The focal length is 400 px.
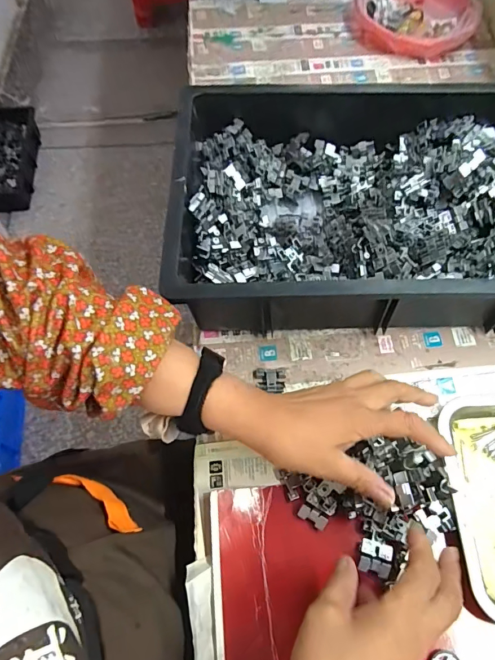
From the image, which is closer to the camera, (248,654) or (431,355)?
(248,654)

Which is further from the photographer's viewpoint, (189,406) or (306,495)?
(306,495)

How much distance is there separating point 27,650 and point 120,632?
0.118 meters

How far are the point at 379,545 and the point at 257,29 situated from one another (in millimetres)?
869

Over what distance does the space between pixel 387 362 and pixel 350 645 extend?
0.296 metres

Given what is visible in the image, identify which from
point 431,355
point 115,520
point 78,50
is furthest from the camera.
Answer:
point 78,50

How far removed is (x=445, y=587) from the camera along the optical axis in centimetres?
25.2

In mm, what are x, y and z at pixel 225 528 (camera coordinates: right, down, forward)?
(-19, 186, 349)

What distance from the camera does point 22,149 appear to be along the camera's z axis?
184.0cm

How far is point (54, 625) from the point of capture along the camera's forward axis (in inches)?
8.03

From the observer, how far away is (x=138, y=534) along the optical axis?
36.2 cm

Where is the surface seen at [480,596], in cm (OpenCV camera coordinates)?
(19.7, 22.5, 28.7)

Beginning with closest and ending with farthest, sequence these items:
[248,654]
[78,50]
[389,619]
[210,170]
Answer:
[389,619], [248,654], [210,170], [78,50]

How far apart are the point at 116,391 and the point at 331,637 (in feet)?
0.717

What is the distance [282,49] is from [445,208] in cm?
46.9

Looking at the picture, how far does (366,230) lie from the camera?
1.595ft

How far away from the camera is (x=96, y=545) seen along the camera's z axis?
1.093ft

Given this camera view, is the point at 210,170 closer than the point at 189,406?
No

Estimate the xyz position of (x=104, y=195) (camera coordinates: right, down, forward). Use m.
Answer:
(-0.515, -0.467, 1.700)

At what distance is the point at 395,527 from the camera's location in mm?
328

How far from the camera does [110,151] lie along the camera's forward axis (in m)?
1.872

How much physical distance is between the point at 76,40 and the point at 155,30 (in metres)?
0.412

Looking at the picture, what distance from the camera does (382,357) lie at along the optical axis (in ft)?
1.474
